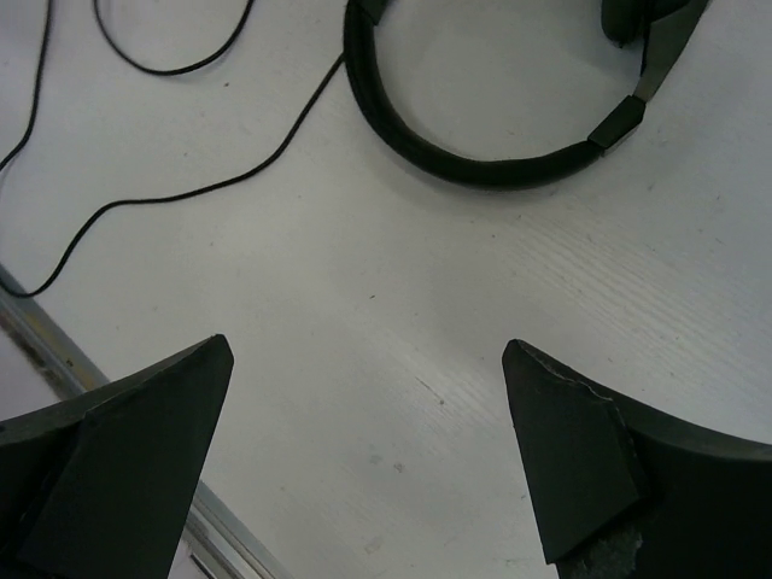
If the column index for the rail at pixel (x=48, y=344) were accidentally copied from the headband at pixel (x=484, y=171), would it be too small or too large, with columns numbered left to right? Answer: too large
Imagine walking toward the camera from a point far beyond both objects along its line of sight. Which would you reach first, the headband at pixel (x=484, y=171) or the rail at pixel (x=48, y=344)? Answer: the rail
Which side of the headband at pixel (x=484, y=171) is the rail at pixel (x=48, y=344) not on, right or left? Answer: right
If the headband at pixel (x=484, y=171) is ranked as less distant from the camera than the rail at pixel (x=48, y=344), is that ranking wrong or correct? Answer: correct
